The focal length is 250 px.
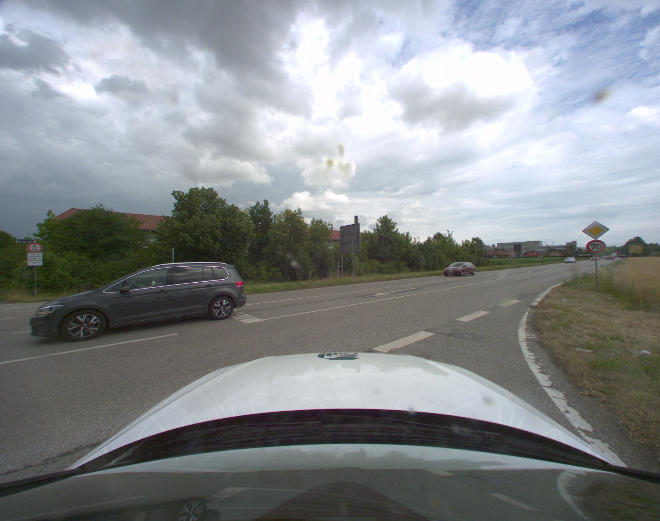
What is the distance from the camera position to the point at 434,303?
8.62m

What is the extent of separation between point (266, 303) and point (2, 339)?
6555 millimetres

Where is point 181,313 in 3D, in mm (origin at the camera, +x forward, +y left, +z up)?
(6410, 3968, -1382)

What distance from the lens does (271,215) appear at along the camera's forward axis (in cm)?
3010

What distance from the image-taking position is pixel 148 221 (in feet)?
120

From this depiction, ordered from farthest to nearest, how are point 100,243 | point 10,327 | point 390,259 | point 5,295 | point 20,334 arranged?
point 390,259
point 100,243
point 5,295
point 10,327
point 20,334

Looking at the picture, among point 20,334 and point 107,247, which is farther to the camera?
point 107,247

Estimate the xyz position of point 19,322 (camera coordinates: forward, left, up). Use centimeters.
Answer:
(768, 981, -197)

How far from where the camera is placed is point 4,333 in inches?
249

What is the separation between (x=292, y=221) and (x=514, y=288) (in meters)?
20.0

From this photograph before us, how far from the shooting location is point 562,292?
10.2 metres

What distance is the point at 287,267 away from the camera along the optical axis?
936 inches

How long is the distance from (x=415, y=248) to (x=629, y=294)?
29.9 meters

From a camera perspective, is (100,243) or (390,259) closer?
(100,243)

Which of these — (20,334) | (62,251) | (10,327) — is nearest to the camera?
(20,334)

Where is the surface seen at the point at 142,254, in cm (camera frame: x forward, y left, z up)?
(2166, 1682, 39)

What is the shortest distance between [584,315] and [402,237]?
30613 mm

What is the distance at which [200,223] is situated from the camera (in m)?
18.7

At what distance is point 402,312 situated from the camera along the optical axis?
7328 millimetres

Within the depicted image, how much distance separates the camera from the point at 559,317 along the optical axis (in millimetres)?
5931

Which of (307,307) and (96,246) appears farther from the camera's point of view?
(96,246)

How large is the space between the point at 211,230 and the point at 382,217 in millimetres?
23543

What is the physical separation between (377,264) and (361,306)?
23895 mm
